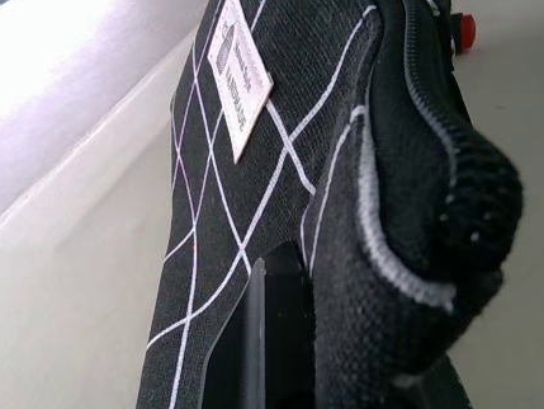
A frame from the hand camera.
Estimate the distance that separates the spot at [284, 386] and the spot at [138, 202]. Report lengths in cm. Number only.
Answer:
17
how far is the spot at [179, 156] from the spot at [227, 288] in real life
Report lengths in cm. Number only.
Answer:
9
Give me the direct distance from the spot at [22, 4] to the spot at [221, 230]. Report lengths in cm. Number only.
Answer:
59
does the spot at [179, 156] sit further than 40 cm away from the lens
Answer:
No.
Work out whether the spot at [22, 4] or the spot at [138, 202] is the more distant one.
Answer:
spot at [22, 4]
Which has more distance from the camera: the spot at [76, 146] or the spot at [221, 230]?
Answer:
spot at [76, 146]
